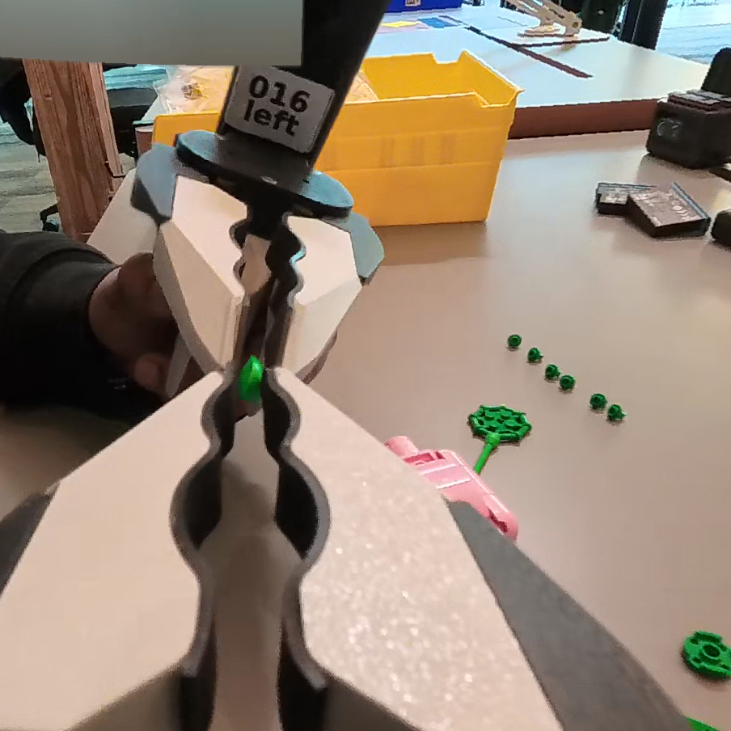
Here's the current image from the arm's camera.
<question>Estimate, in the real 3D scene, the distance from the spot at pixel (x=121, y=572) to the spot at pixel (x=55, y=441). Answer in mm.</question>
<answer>around 282 millimeters</answer>
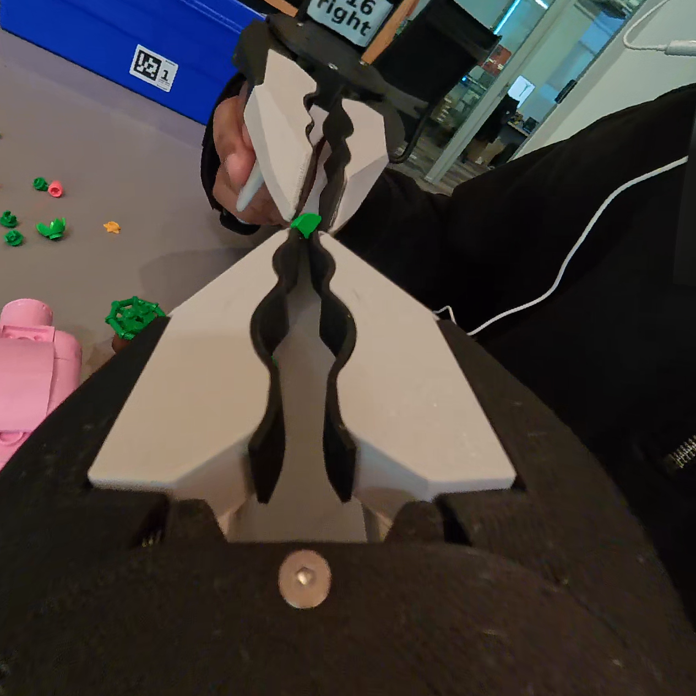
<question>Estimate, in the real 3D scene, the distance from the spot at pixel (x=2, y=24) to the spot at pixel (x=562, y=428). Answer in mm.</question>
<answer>around 531 millimeters</answer>
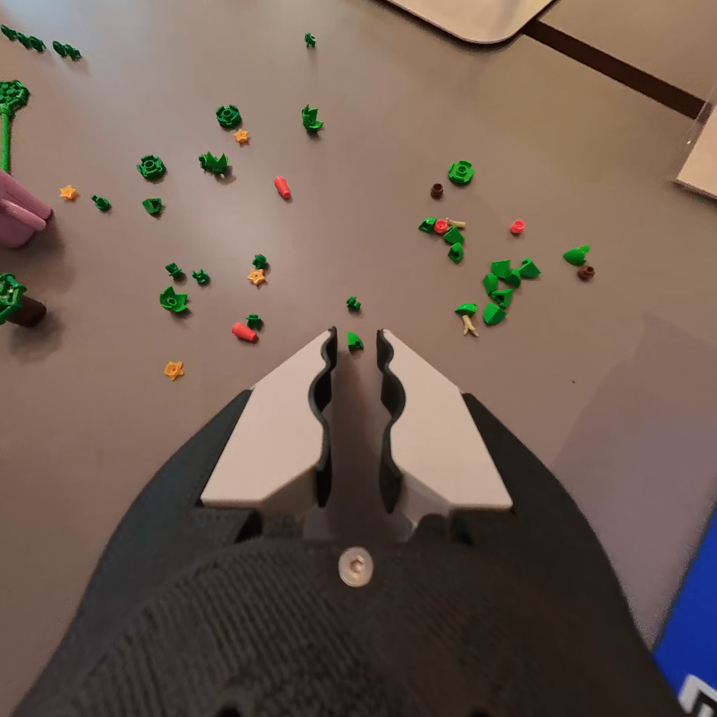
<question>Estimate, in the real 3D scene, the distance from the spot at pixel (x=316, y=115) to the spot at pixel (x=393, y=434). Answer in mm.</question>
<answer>around 224 millimeters</answer>
